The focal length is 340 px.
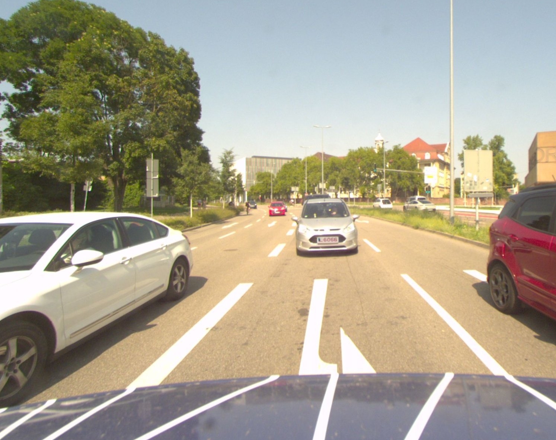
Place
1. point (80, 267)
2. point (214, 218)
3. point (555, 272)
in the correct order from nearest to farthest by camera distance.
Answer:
point (555, 272) < point (80, 267) < point (214, 218)

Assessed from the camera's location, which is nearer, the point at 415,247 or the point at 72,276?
the point at 72,276

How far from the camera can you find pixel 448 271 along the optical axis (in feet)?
22.7

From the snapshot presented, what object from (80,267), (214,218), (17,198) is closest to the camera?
(80,267)

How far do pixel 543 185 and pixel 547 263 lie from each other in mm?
37080

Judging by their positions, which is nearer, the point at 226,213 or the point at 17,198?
the point at 226,213

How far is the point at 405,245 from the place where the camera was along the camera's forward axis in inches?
437

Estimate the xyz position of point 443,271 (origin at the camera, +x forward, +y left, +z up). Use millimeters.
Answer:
(6998, -3653, -1137)

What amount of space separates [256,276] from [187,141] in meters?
29.3

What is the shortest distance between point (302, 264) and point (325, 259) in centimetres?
72

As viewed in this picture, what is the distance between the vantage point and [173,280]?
596cm

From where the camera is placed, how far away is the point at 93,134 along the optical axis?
483 inches

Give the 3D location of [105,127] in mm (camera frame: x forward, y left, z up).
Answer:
(12050, 5450, 3047)

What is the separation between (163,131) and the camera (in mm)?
34237

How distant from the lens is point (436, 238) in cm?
1235

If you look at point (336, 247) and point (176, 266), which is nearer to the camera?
point (176, 266)

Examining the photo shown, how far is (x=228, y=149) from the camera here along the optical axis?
35587 millimetres

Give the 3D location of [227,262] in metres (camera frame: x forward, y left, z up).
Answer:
(9.77, 1.27, -1.16)

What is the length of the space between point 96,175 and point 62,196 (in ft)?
103

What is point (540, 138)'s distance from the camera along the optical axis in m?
27.5

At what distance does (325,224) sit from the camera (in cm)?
940

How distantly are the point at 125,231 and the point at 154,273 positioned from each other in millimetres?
680

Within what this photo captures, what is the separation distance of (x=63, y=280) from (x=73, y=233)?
3.06 feet
